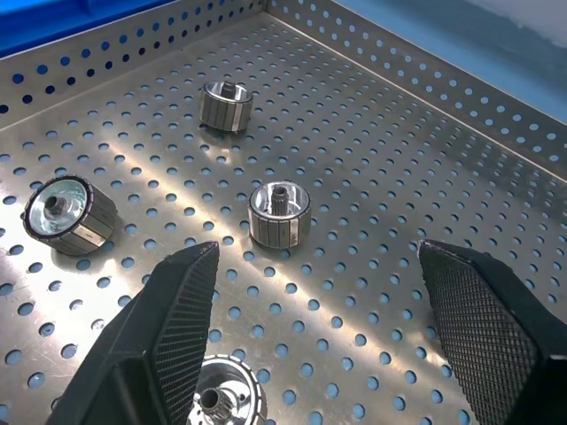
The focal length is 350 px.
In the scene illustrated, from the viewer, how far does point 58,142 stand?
241 mm

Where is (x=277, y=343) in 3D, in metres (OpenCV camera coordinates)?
(0.000, 0.071, 0.190)

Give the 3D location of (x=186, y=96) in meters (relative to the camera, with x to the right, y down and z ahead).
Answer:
(-0.078, -0.099, 0.297)

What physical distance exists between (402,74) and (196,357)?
371 millimetres

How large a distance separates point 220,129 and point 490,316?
24.7cm

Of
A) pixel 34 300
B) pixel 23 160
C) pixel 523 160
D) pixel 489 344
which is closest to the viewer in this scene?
pixel 489 344

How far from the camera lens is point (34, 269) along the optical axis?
190mm

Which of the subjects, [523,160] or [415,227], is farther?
[523,160]

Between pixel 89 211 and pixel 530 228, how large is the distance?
323 millimetres

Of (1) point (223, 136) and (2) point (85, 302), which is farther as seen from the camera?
(1) point (223, 136)

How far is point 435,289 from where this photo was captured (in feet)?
0.309

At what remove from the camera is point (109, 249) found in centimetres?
20.3

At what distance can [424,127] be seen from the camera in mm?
344

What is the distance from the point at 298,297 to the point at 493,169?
242 mm

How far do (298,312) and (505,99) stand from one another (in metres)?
0.292

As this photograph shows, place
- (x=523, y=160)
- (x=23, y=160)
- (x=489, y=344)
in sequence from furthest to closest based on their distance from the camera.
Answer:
(x=523, y=160) → (x=23, y=160) → (x=489, y=344)

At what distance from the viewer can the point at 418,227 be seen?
0.261m

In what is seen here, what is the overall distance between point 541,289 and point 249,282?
0.212 meters

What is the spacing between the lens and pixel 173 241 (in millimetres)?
214

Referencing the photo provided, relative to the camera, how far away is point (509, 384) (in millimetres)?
64

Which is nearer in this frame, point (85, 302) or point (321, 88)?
point (85, 302)

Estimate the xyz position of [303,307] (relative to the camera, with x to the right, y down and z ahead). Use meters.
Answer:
(0.015, 0.056, 0.205)

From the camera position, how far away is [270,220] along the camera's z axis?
0.661 ft
